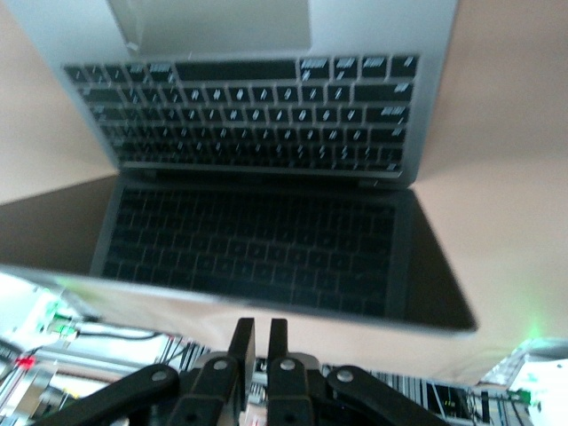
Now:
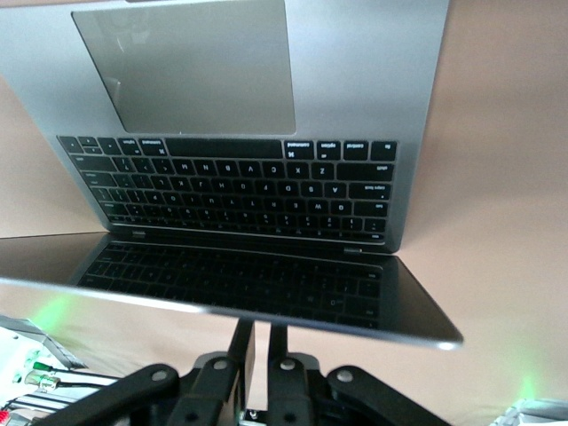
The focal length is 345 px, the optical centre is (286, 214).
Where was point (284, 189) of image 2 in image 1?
[298, 117]
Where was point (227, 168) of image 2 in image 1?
[239, 95]
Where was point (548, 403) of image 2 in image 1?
[553, 343]
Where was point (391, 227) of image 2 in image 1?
[408, 156]
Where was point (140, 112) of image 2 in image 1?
[147, 33]
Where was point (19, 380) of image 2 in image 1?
[41, 329]
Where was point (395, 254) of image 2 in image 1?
[411, 185]
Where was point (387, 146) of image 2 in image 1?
[407, 63]
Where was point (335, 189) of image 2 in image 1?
[350, 115]
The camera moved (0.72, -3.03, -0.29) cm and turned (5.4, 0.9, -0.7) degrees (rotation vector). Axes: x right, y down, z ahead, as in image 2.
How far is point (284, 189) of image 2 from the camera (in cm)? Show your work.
Same point in image 1: (298, 117)
Lens distortion: small
Corrected for the turn = (298, 117) rotated by (-5.4, -0.9, 0.7) degrees = (293, 151)
Shift in y = 151 - 189 = -38 px
Pixels from centre = 151 - 214 = -63 px
Depth = (focal length * move down - pixels from centre * move ahead) / shift = (345 * (-3.03) - (-63) * (-0.29)) / (-38) = (-1045.35 - 18.27) / (-38) = -1063.62 / (-38) = 28.0 cm
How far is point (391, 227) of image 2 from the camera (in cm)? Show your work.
Same point in image 1: (408, 156)
Lens distortion: small
Corrected for the turn = (408, 156) rotated by (-5.4, -0.9, 0.7) degrees = (401, 191)
Shift in y = 191 - 227 = -36 px
Pixels from centre = 191 - 214 = -23 px
Depth = (focal length * move down - pixels from centre * move ahead) / shift = (345 * (-3.03) - (-23) * (-0.29)) / (-36) = (-1045.35 - 6.67) / (-36) = -1052.02 / (-36) = 29.2 cm
